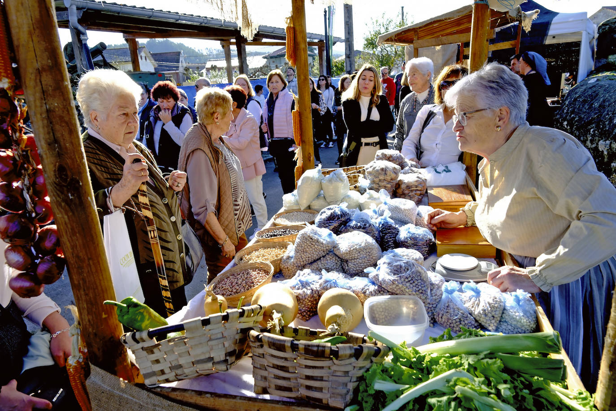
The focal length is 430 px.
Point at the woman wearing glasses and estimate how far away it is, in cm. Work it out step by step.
Pixel: (435, 125)
Edge pixels: (424, 166), (454, 64)
Size in the image = sqrt((454 - 424)^2 + (166 - 64)^2) = 106 px
Actual size ≈ 60.5 cm
Distance from the camera = focal length * actual size / size in the image = 430 * 60.5 / 106 = 245.4 cm
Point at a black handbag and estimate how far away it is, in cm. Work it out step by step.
Pixel: (191, 251)
Edge pixels: (187, 221), (189, 283)
Size in the image = sqrt((189 - 187)^2 + (283 - 221)^2) = 62 px
Actual size ≈ 25.1 cm
Distance from the camera = focal length * actual size / size in the image = 430 * 25.1 / 62 = 174.1 cm
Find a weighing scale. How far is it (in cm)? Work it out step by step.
Pixel: (462, 267)
Edge pixels: (431, 265), (497, 267)
Size in the image = sqrt((497 - 431)^2 + (267 - 265)^2) = 66 px
Actual size ≈ 21.3 cm
Distance from the camera = focal length * actual size / size in the image = 430 * 21.3 / 66 = 138.8 cm
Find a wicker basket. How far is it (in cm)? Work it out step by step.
Pixel: (193, 346)
Edge pixels: (137, 363), (258, 326)
Size in the image = sqrt((258 - 137)^2 + (363 - 326)^2) = 127 px
Actual size ≈ 28.9 cm
Distance from the camera = focal length * actual size / size in the image = 430 * 28.9 / 127 = 97.9 cm
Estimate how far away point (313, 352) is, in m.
0.88
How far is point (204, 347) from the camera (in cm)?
98.6
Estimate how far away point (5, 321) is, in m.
1.15
